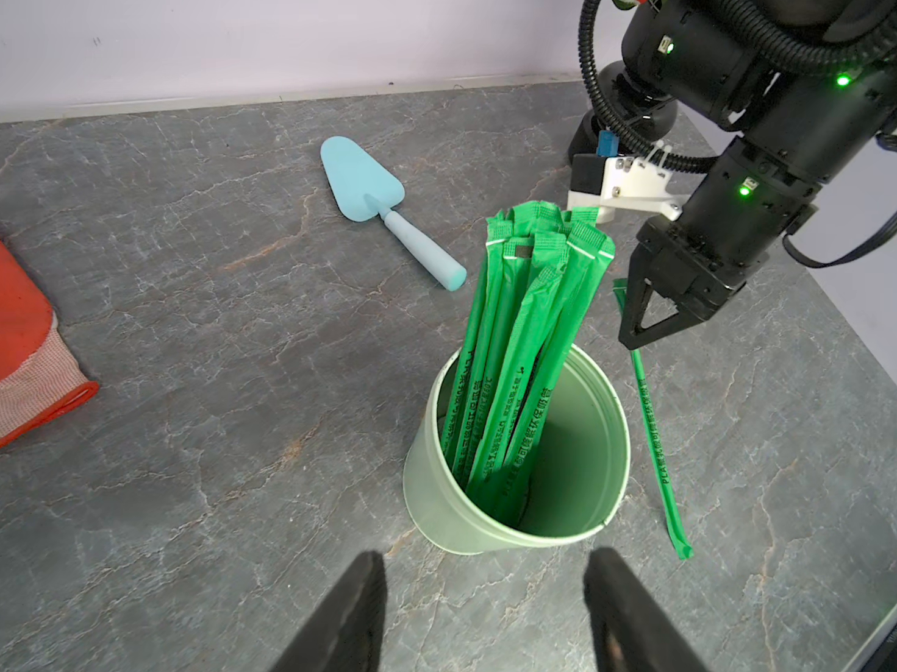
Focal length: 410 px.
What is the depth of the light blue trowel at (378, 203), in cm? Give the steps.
True size ≈ 19.5 cm
Edges: (321, 153), (465, 279)
Size in pixels = √((465 − 321)² + (279 − 153)²) = 191 px
Distance from the camera = focal length × true size / size in pixels = 410 × 19.5 / 191 = 41.9 cm
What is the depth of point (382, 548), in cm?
30.4
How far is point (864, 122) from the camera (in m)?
0.189
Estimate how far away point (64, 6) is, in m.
0.362
